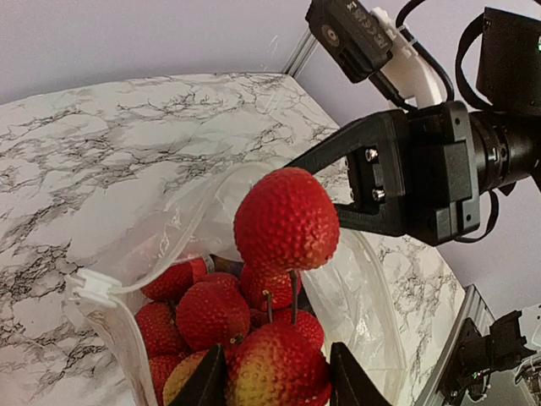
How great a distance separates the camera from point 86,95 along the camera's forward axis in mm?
368

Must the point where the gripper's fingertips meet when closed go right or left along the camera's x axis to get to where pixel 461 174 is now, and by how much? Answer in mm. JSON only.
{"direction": "right", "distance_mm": 83}

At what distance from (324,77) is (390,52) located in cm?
59.7

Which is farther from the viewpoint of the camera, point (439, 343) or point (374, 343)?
point (439, 343)

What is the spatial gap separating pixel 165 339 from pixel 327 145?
0.538 ft

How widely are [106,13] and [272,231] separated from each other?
1.512 feet

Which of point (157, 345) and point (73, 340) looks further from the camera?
point (73, 340)

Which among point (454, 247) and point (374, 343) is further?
point (454, 247)

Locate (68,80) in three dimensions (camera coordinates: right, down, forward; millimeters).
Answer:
(-348, -214, 357)

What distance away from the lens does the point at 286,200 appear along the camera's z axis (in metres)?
0.09

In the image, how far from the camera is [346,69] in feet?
0.50

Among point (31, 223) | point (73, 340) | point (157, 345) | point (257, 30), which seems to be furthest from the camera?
point (257, 30)

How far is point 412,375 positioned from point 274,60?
734 mm

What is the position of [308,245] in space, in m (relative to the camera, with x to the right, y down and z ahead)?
(0.010, 0.012, 0.088)

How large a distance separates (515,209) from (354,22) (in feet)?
1.88

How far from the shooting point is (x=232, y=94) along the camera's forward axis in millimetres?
534

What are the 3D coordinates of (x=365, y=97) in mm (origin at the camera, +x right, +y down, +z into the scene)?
(211, -261, 615)

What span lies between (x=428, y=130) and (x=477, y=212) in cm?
4.6

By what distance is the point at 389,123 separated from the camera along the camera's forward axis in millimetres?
130

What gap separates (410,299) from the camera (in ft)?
1.43

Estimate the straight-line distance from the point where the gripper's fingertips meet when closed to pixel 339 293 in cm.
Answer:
29.6

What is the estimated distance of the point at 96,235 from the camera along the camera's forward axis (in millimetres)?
273

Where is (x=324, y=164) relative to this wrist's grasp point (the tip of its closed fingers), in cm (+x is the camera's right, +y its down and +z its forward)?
(2.4, -7.6, 5.0)

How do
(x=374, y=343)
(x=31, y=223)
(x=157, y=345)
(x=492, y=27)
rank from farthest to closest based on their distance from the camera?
(x=374, y=343) → (x=31, y=223) → (x=157, y=345) → (x=492, y=27)

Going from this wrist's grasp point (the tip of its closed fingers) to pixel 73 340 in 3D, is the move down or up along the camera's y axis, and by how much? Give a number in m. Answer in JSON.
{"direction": "down", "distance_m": 0.072}

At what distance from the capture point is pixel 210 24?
1.516 ft

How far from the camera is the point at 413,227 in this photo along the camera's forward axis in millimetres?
134
